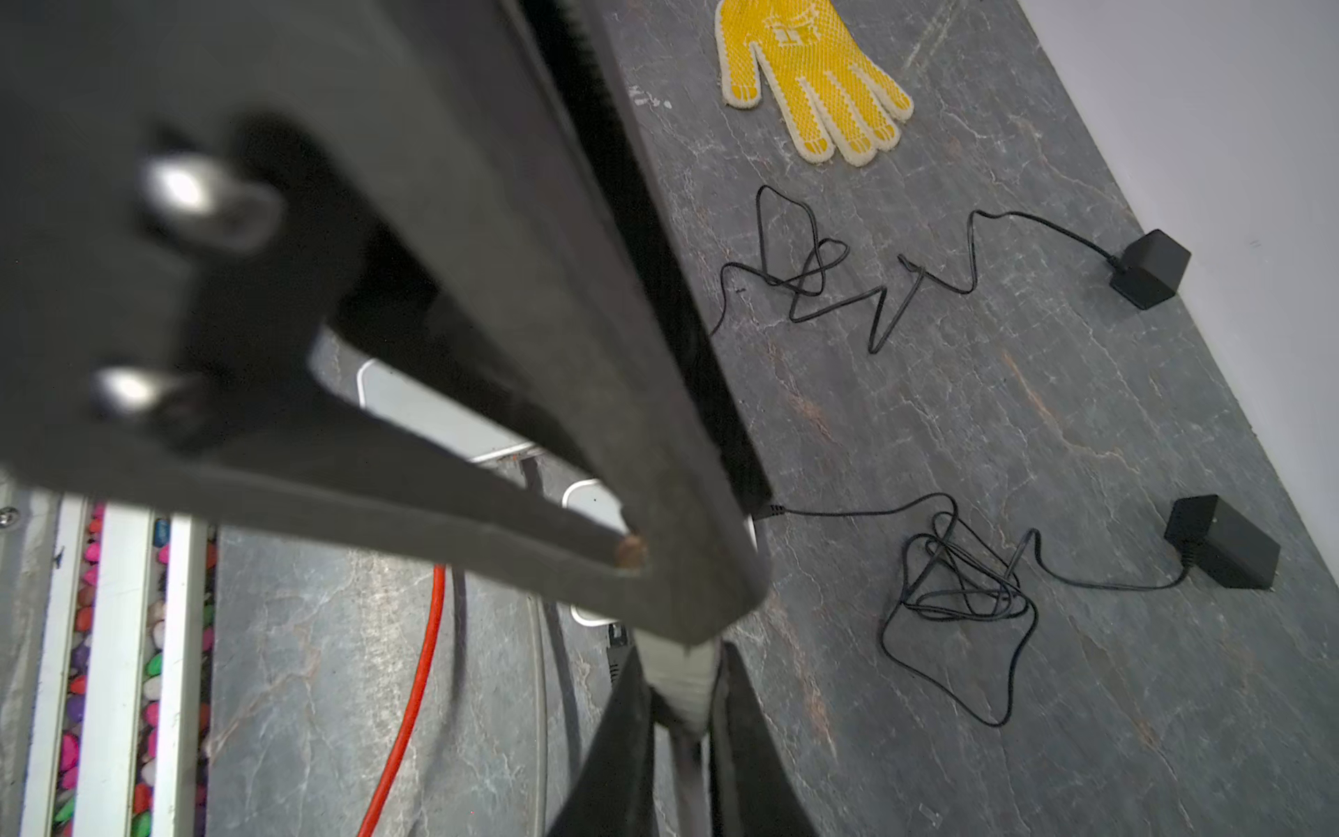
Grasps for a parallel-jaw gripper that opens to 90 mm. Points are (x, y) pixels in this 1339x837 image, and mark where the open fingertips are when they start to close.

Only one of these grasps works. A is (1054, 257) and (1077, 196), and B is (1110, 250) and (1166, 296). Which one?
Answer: B

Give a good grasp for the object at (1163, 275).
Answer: [[1103, 283], [1128, 230]]

